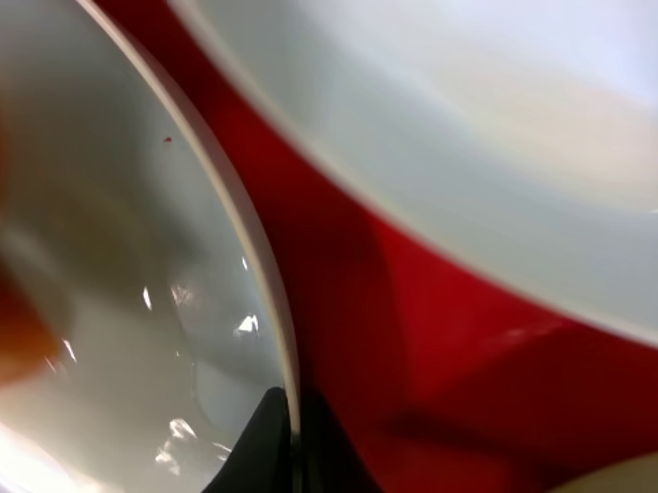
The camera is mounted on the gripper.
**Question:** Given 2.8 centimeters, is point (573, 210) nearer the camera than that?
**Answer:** No

